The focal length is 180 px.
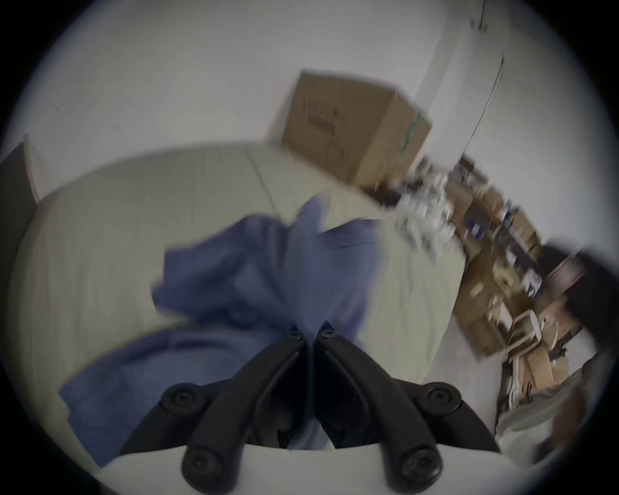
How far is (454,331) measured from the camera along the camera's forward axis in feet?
3.431

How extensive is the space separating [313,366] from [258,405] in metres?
0.049

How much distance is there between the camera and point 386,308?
0.345m

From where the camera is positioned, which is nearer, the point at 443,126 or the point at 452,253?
the point at 452,253

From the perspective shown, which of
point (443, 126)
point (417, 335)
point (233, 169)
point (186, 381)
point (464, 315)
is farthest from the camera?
point (443, 126)

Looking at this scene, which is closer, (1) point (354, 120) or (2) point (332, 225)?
(2) point (332, 225)

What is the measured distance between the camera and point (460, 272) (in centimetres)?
55.1

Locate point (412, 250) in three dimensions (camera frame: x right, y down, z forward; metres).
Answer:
(0.336, 0.008, 0.539)

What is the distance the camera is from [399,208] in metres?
0.728

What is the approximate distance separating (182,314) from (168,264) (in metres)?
0.093

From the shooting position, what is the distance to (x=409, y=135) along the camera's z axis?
2.310 ft

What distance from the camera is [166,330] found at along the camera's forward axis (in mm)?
195

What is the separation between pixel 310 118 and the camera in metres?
0.779

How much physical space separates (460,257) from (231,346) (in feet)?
2.885

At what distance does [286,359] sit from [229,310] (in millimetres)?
192

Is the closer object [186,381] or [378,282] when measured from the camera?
[186,381]

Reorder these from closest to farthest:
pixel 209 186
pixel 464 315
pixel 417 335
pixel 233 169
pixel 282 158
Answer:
pixel 417 335 < pixel 209 186 < pixel 233 169 < pixel 282 158 < pixel 464 315

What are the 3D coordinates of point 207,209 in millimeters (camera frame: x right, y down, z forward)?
(-252, -95, 400)

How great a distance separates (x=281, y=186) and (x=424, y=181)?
88.1 centimetres

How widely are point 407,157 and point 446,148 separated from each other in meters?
1.924

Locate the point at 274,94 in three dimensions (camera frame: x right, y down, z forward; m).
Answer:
(-0.189, -0.828, 0.747)

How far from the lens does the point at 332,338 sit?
0.087 meters

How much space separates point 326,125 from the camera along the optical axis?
2.398ft
